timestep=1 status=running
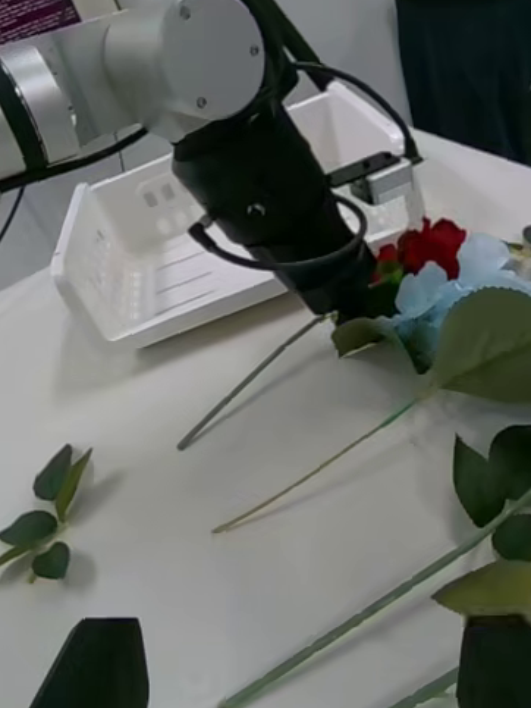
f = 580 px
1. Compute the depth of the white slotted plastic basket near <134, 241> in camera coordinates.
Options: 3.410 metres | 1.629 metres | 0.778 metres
0.778 metres
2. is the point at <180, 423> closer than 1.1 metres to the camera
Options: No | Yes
Yes
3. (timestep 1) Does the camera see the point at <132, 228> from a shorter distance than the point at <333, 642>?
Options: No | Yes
No
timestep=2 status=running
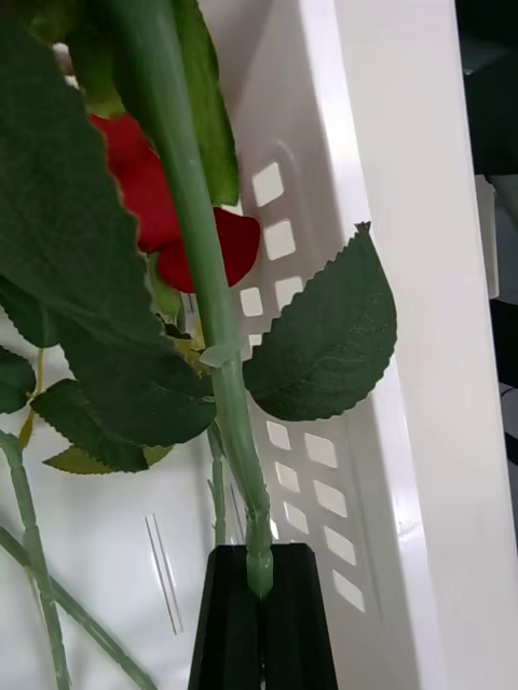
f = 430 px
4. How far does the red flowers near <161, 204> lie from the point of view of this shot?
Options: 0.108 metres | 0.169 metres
0.169 metres
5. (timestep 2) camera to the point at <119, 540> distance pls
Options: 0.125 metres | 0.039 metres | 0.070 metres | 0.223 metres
0.223 metres
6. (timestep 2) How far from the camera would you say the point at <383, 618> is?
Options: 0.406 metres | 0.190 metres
0.190 metres
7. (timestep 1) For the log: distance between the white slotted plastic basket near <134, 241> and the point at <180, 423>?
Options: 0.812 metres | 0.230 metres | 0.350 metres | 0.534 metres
0.350 metres
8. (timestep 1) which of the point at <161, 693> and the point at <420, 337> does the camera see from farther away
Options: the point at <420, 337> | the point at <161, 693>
the point at <420, 337>
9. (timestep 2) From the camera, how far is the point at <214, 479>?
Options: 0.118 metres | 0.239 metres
0.239 metres
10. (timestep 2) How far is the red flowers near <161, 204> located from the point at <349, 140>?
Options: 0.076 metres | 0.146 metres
0.076 metres
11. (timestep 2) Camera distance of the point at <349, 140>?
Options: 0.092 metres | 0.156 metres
0.156 metres
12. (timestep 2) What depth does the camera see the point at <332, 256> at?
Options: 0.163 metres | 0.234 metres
0.163 metres
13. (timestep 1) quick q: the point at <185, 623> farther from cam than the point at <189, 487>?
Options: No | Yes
No
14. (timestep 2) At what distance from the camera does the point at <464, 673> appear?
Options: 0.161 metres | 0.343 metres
0.343 metres
